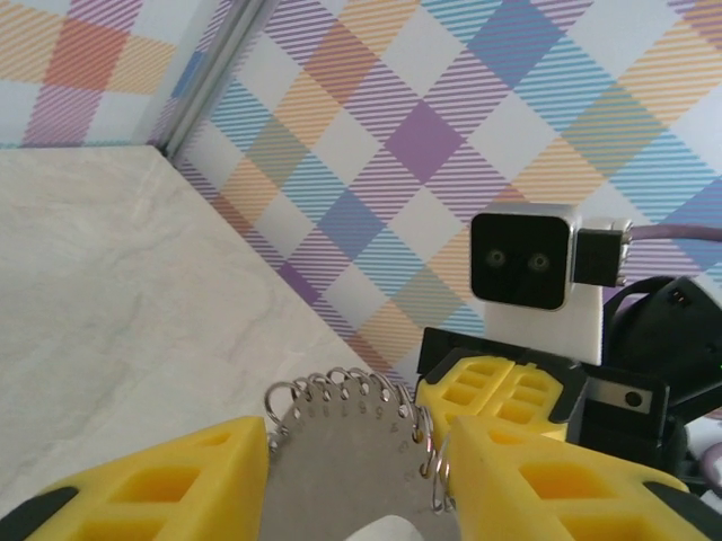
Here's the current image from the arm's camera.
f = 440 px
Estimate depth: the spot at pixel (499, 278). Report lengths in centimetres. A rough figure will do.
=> around 19cm
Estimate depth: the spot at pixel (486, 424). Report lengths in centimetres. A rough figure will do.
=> around 8cm
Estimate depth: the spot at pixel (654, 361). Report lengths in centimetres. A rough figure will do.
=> around 23cm
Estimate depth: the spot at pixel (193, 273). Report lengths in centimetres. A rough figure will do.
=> around 59cm
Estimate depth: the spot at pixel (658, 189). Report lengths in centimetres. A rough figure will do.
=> around 57cm
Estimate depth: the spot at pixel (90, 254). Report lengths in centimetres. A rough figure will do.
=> around 50cm
